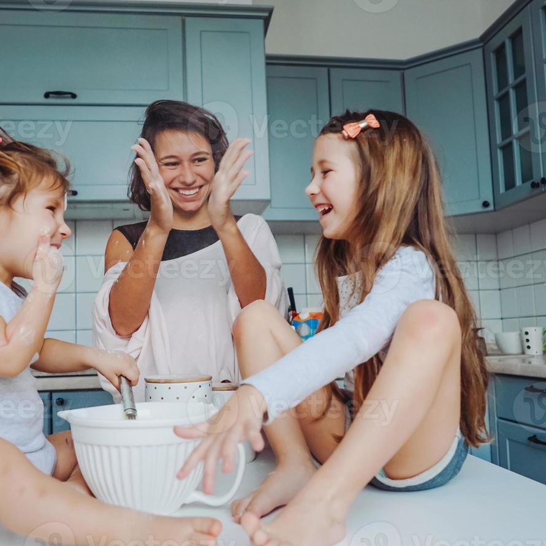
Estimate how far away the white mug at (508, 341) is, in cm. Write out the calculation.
Edges: (495, 343), (521, 343)
True span ≈ 9.8 cm
Apparent span = 521 − 495 = 26 px
Focal length ≈ 610 px
Distance = focal length × true span / apparent span = 610 × 9.8 / 26 = 229.9 cm
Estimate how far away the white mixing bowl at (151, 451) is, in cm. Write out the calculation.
Edges: (77, 464), (246, 452)
True span ≈ 15.9 cm
Apparent span = √((246 − 77)² + (464 − 452)²) = 169 px
Distance = focal length × true span / apparent span = 610 × 15.9 / 169 = 57.4 cm
